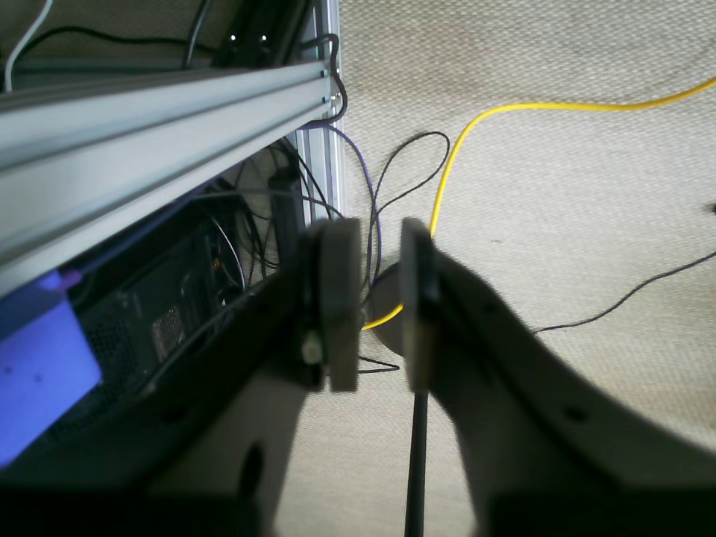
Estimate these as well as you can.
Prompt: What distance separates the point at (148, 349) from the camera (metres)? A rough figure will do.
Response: 0.55 m

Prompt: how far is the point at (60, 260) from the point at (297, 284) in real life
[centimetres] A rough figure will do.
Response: 14 cm

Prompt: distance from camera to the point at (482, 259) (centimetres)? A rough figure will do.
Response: 70 cm

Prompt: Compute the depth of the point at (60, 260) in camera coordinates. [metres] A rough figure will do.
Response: 0.18 m

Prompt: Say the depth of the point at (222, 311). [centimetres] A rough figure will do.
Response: 72 cm

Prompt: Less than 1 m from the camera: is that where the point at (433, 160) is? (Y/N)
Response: Y

